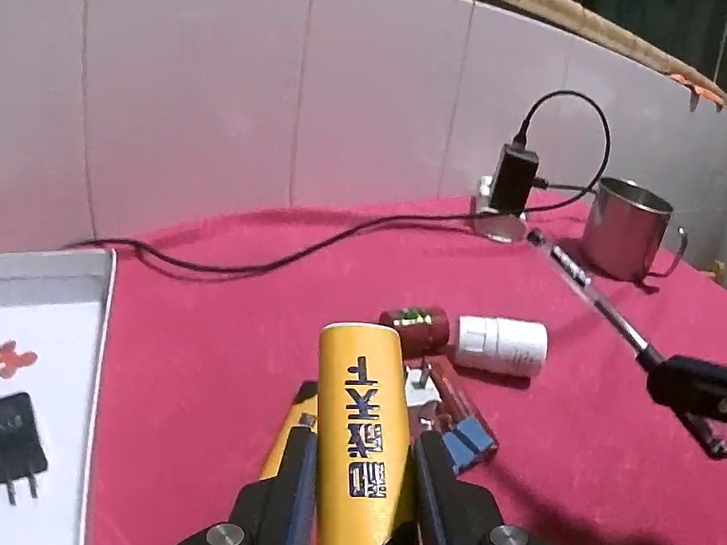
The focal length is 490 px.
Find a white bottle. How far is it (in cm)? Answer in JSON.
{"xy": [495, 344], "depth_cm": 30.5}
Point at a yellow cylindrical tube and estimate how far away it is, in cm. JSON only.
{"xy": [366, 532], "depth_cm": 10.2}
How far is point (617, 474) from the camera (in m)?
0.260
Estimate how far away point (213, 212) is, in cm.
44.0
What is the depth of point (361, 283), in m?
0.393
